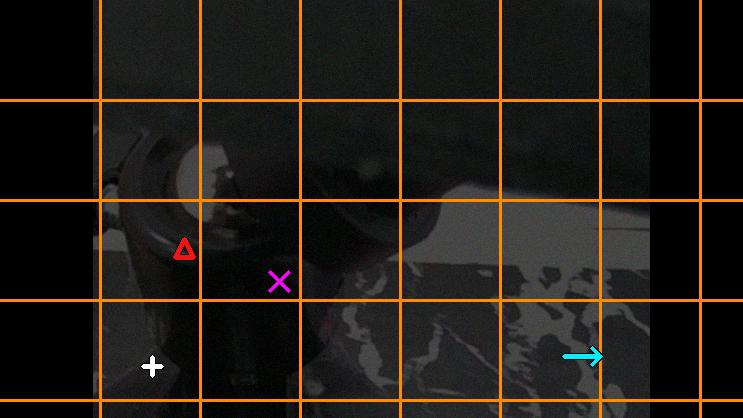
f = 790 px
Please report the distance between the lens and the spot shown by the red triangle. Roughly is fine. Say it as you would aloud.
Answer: nine centimetres
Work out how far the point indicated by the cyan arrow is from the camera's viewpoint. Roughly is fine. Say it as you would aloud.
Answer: thirty-nine centimetres
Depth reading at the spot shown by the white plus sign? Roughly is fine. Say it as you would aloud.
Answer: ten centimetres
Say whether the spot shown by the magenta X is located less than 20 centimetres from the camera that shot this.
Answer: yep
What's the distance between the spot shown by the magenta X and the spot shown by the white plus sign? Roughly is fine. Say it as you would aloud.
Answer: three centimetres
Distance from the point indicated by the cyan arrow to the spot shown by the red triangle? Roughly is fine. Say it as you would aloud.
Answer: thirty-four centimetres
